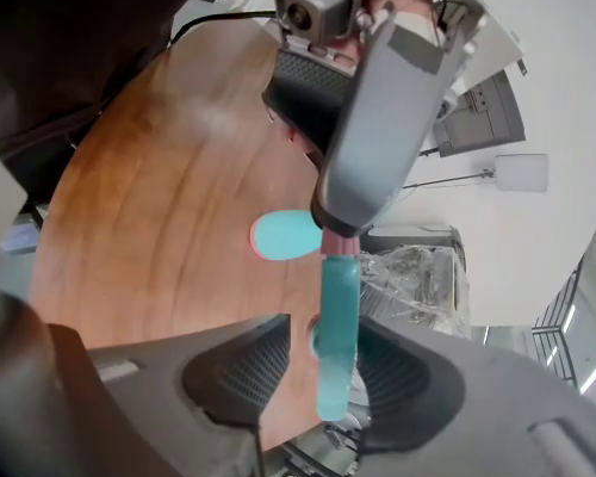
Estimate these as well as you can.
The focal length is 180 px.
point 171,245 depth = 0.222 m.
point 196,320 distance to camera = 0.236 m.
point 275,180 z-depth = 0.344 m.
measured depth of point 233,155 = 0.285 m.
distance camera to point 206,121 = 0.251 m.
